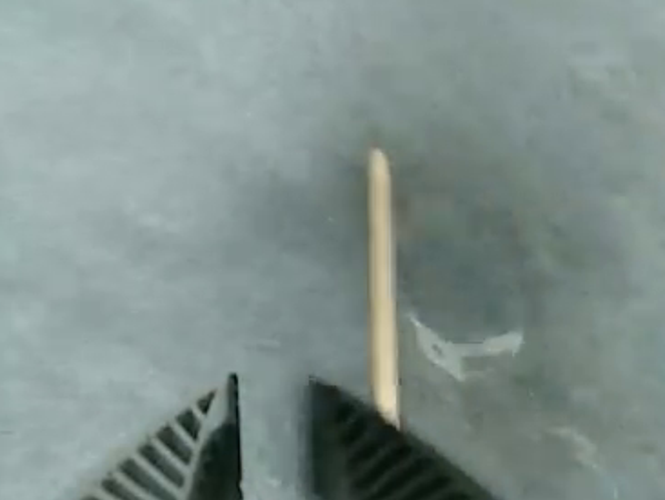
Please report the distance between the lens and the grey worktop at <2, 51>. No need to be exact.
22 cm.
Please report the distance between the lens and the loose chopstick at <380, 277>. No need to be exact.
21 cm.
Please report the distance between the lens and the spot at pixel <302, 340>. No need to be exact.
21 cm.
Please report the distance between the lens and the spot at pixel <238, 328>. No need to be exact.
21 cm.
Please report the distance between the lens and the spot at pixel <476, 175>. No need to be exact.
21 cm.
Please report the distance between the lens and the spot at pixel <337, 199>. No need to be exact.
21 cm.
